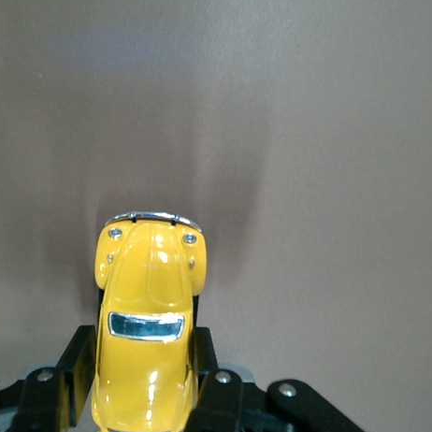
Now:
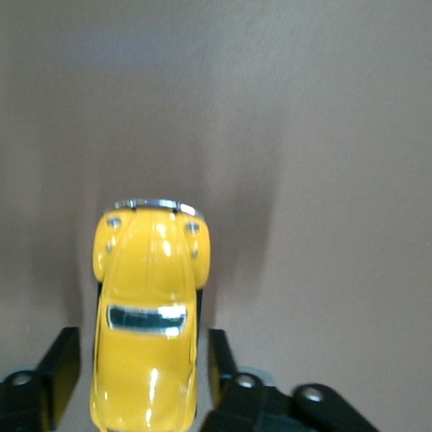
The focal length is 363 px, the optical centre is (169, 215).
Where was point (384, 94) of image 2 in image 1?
[325, 215]
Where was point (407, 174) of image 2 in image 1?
[348, 281]
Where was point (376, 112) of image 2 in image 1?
[318, 230]
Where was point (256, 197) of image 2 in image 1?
[214, 306]
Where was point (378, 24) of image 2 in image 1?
[316, 155]
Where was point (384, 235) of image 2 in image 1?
[330, 333]
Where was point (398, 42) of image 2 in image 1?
[335, 170]
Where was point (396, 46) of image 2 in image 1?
[333, 173]
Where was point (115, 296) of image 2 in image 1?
moved
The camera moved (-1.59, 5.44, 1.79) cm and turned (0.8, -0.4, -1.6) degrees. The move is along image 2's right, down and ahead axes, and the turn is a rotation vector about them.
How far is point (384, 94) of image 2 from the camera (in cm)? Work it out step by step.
Same point in image 1: (325, 215)
Lens distortion: small
Corrected for the turn = (325, 215) rotated by (-0.8, 0.4, 1.6) degrees = (328, 224)
Parallax in y = 224 − 94 = 130 px
Pixels from centre = 224 − 215 = 9 px
Depth = (focal length × move down − pixels from centre × move ahead) ÷ parallax = (363 × 5.44 − 9 × 1.79) ÷ 130 = (1974.72 − 16.11) ÷ 130 = 1958.61 ÷ 130 = 15.1 cm
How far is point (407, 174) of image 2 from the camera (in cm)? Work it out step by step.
Same point in image 1: (348, 281)
Lens distortion: small
Corrected for the turn = (348, 281) rotated by (-0.8, 0.4, 1.6) degrees = (350, 292)
Parallax in y = 292 − 174 = 118 px
Pixels from centre = 292 − 215 = 77 px
Depth = (focal length × move down − pixels from centre × move ahead) ÷ parallax = (363 × 5.44 − 77 × 1.79) ÷ 118 = (1974.72 − 137.83) ÷ 118 = 1836.89 ÷ 118 = 15.6 cm
